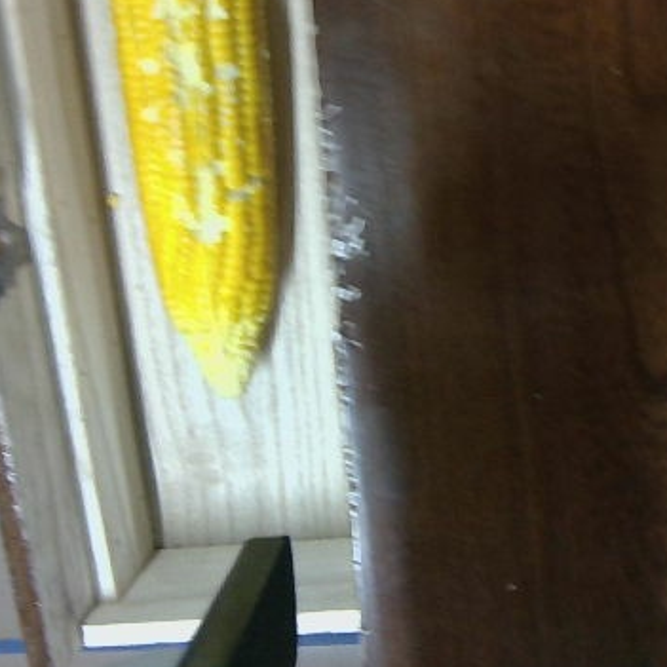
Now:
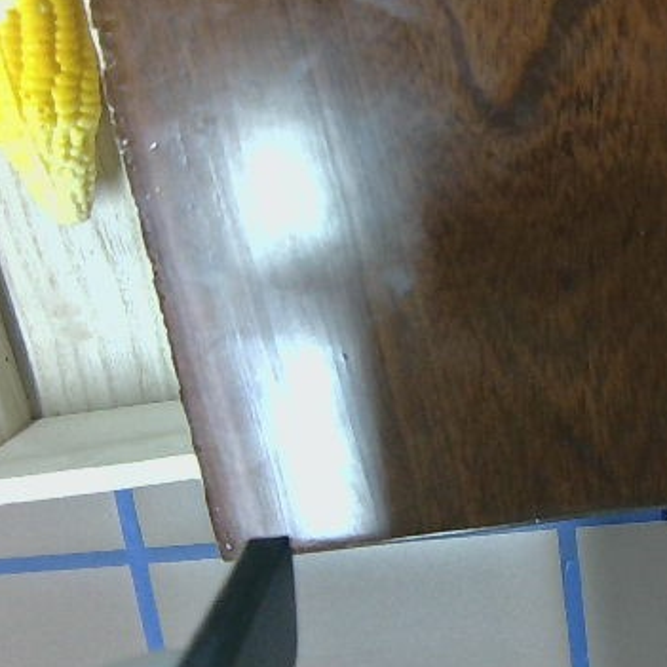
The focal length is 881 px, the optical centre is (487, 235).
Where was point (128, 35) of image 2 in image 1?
[363, 310]
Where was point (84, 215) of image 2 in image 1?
[244, 391]
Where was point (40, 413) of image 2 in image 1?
[162, 544]
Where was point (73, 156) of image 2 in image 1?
[246, 345]
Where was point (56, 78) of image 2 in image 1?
[247, 285]
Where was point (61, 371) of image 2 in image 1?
[188, 509]
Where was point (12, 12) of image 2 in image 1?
[223, 233]
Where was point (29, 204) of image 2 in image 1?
[179, 364]
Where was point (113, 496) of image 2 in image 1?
hidden
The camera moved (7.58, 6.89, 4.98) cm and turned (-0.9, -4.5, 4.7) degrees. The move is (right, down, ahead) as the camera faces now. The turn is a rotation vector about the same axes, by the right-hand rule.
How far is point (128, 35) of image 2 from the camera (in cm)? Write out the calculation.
In image 1: (363, 310)
Lens distortion: small
With the camera's turn undone = (363, 310) rotated by (0.9, 4.5, -4.7) degrees = (439, 303)
Shift in x = 439 - 128 = 311 px
Pixels from centre = 439 - 487 = -48 px
Depth = (focal length * move right - pixels from centre * move ahead) / shift = (881 * 7.58 - (-48) * 4.98) / 311 = (6677.98 - (-239.04)) / 311 = 6917.02 / 311 = 22.2 cm
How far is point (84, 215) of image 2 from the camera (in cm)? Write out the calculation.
In image 1: (244, 391)
Lens distortion: small
With the camera's turn undone = (244, 391) rotated by (0.9, 4.5, -4.7) degrees = (330, 390)
Shift in x = 330 - 84 = 246 px
Pixels from centre = 330 - 487 = -157 px
Depth = (focal length * move right - pixels from centre * move ahead) / shift = (881 * 7.58 - (-157) * 4.98) / 246 = (6677.98 - (-781.86)) / 246 = 7459.84 / 246 = 30.3 cm
